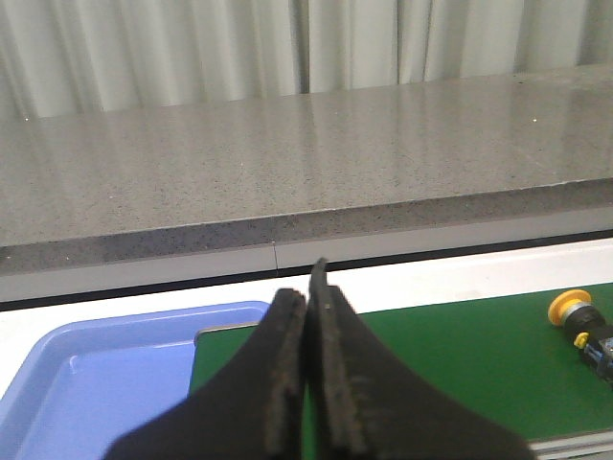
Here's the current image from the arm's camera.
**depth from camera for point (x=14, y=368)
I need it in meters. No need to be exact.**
Approximately 0.51 m

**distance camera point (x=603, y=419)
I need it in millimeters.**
Approximately 330 mm

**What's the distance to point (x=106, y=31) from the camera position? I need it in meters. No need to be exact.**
Approximately 1.09 m

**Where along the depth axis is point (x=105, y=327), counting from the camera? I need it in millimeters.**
Approximately 520 mm

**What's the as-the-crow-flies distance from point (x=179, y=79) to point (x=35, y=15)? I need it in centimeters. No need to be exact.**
Approximately 33 cm

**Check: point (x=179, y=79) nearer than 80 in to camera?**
Yes

